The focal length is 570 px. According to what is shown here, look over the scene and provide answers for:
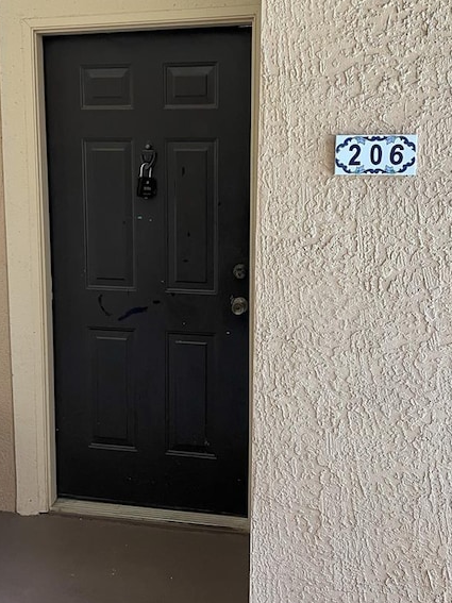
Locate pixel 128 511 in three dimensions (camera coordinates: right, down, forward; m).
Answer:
(-0.41, 0.87, 2.49)

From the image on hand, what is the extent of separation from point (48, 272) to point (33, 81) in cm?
75

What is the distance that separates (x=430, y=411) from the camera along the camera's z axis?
56.3 inches

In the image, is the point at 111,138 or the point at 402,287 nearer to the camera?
the point at 402,287

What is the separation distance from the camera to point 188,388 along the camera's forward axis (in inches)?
92.8

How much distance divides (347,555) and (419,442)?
35 centimetres

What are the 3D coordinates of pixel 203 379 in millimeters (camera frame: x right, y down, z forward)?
(-90, 308, 2338)

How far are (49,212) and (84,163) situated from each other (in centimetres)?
25

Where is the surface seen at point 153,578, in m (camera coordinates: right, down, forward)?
(-0.26, 0.98, 2.13)

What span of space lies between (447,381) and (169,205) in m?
1.24

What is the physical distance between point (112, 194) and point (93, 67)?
50cm

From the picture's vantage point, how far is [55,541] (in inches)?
90.9

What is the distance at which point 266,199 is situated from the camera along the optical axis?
1395mm

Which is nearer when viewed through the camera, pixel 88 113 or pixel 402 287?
pixel 402 287

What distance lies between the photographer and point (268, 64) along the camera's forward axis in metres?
1.33

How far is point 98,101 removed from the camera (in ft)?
7.16

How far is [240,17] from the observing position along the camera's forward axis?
1.95m

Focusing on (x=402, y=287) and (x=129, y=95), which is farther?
(x=129, y=95)

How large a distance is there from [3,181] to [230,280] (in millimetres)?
974

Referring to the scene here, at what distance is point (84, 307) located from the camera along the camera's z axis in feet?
7.76

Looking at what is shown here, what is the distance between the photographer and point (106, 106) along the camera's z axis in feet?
7.15
